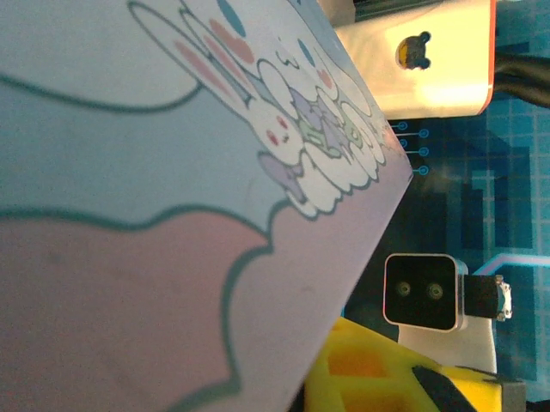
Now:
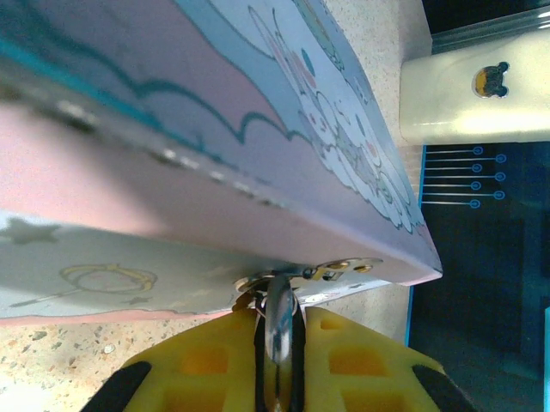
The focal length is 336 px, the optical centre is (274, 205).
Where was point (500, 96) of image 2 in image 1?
[423, 69]
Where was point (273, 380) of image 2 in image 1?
moved
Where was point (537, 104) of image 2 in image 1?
[458, 77]
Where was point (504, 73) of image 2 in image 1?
[427, 44]
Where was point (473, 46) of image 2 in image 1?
[396, 14]
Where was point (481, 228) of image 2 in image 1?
[408, 204]
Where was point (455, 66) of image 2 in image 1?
[378, 35]
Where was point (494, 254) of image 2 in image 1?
[420, 229]
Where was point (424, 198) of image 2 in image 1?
hidden
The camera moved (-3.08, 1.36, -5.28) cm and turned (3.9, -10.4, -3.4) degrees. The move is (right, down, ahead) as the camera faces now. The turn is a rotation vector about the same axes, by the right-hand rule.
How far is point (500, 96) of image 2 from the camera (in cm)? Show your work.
In image 1: (423, 69)
Lens distortion: small
Corrected for the turn = (423, 69) rotated by (-3.9, 10.4, 3.4) degrees = (506, 94)
Disparity in x = 506 − 500 = 6 px, too small to triangulate
Depth by eye ≈ 42.9 cm
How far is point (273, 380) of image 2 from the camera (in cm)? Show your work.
In image 1: it moved, so can't triangulate
Depth by eye ≈ 6.1 cm
